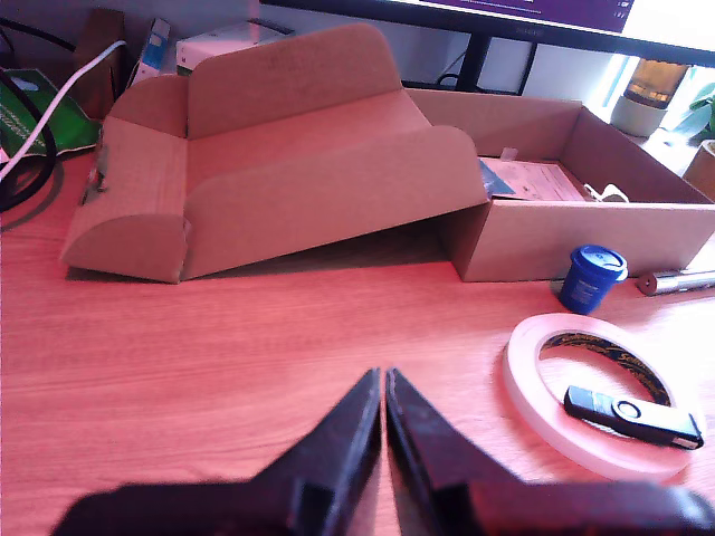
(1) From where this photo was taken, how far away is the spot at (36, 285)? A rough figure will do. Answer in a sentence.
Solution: The spot at (36, 285) is at a depth of 300 millimeters.
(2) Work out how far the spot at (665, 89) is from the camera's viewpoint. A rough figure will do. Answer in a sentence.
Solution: The camera sees the spot at (665, 89) at a depth of 681 millimeters.
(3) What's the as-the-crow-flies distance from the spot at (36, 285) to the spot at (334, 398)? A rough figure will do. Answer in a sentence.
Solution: The spot at (36, 285) and the spot at (334, 398) are 190 millimeters apart.
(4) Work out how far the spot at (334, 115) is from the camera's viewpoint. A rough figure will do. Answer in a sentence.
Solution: The spot at (334, 115) appears at a camera distance of 448 millimeters.
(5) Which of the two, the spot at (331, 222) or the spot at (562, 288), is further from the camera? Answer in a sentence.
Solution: For the spot at (331, 222) versus the spot at (562, 288), the deeper object is the spot at (562, 288).
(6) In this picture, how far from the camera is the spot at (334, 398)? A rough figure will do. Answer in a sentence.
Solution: From where the picture was taken, the spot at (334, 398) is about 270 millimeters away.
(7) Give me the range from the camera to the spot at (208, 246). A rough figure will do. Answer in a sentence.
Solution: From the lens, the spot at (208, 246) is about 312 millimeters away.
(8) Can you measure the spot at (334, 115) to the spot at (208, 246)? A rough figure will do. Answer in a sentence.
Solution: The distance separating the spot at (334, 115) and the spot at (208, 246) is roughly 196 millimeters.
